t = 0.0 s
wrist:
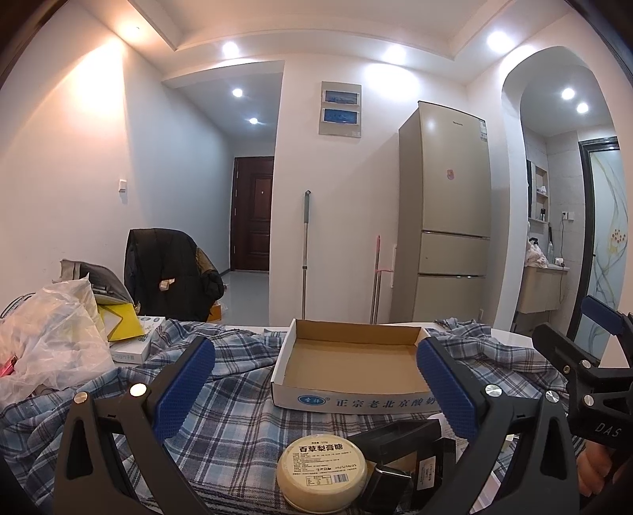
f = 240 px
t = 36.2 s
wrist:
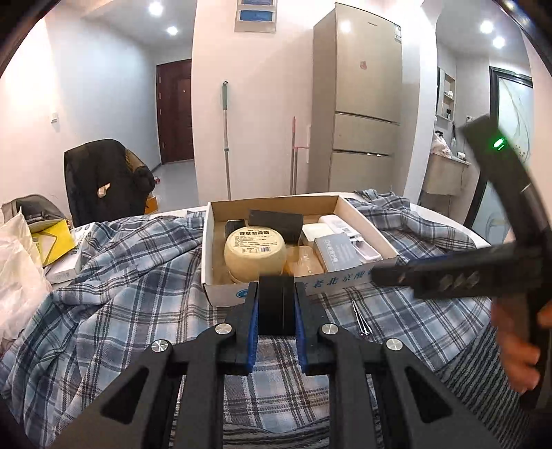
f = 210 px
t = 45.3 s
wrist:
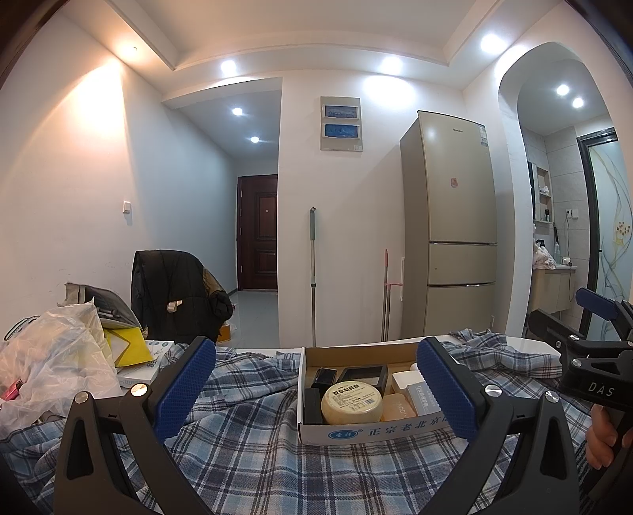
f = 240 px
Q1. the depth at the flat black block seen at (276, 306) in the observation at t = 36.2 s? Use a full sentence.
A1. The camera is 4 in from the flat black block seen at (276, 306) in the observation at t = 36.2 s.

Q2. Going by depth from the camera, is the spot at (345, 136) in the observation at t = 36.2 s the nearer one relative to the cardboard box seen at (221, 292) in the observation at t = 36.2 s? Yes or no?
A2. no

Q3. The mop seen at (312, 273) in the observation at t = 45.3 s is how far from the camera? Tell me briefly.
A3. Estimated at 69 in.

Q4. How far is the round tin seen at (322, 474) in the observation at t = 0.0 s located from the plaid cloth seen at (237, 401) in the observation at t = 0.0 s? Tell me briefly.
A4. 7 in

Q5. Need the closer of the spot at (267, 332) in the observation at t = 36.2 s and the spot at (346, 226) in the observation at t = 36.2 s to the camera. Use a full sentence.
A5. The closer one is the spot at (267, 332) in the observation at t = 36.2 s.

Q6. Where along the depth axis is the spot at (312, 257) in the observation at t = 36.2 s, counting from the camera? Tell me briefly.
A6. 10 in or so.

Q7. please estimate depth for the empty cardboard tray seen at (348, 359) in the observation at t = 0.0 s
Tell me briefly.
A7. The depth is 15 in.

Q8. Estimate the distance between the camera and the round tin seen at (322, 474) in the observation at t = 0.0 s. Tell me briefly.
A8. 5 in from the camera.

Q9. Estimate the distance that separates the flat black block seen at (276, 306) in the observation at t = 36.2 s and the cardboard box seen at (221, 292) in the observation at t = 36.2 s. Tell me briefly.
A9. Straight line: 4 in.

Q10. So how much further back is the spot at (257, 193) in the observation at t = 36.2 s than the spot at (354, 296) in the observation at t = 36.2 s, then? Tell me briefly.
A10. Approximately 60 in.

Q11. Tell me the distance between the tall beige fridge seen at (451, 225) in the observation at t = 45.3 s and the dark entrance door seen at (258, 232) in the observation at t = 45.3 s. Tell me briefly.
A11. Close to 143 in.

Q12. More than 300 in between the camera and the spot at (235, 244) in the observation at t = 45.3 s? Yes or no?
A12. no

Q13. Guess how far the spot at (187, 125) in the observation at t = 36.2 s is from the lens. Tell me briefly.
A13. Looks like 137 in.

